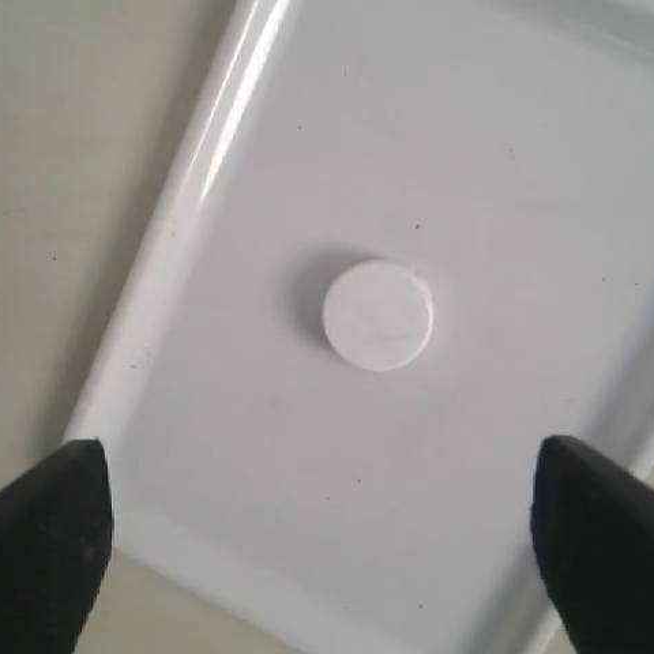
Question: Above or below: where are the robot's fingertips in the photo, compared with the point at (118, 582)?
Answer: above

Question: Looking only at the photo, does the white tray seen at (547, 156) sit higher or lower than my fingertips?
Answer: higher

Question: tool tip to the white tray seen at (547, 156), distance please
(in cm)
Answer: 16.4 cm

